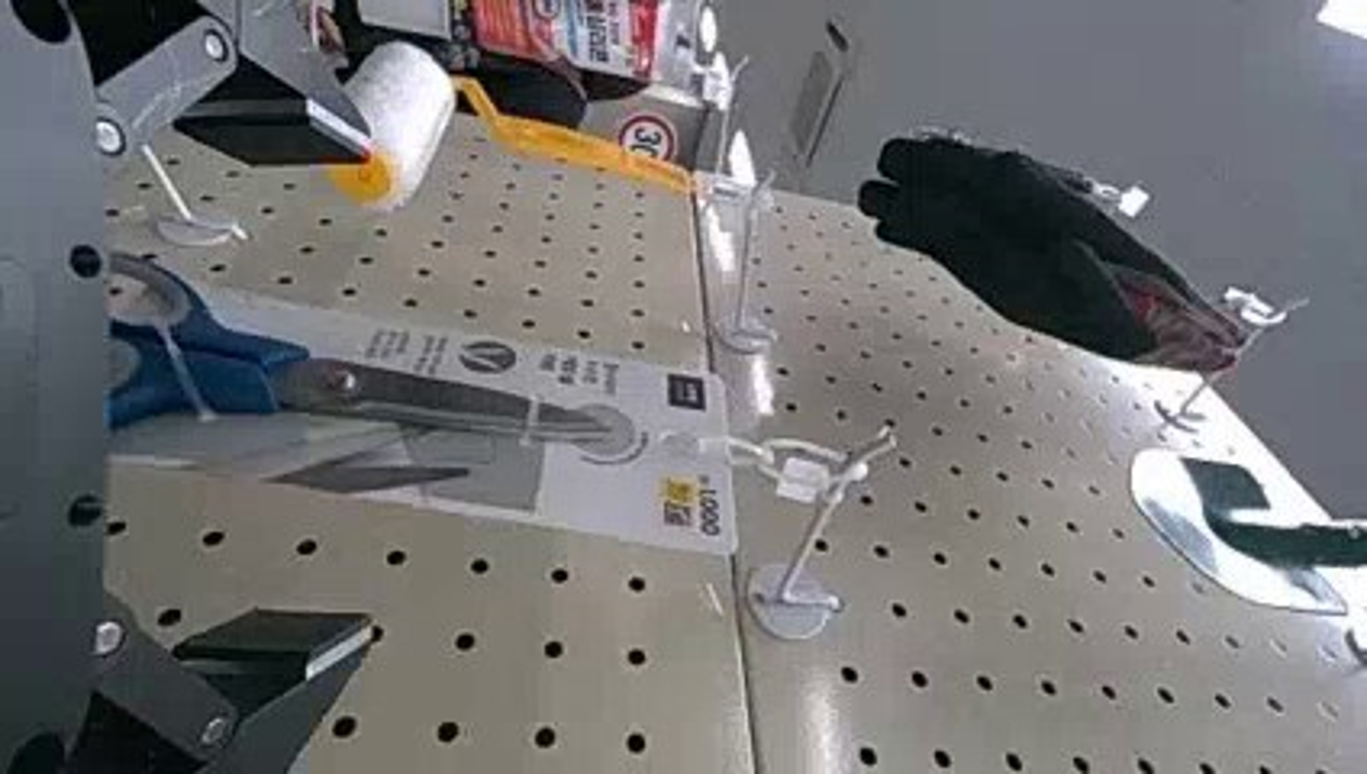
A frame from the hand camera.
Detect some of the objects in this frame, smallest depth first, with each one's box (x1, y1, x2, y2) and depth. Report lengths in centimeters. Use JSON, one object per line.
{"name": "blue-handled scissors", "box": [106, 255, 613, 442], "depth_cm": 16.9}
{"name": "white pegboard hook", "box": [748, 426, 896, 639], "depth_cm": 27.1}
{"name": "white paint roller", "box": [329, 42, 455, 213], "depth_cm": 29.0}
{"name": "black glove", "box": [861, 135, 1199, 361], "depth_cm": 33.8}
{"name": "white pegboard hook", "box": [142, 145, 248, 248], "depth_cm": 33.8}
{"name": "white pegboard hook", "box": [716, 171, 777, 355], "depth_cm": 40.2}
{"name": "white pegboard hook", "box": [1157, 287, 1309, 429], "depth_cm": 40.5}

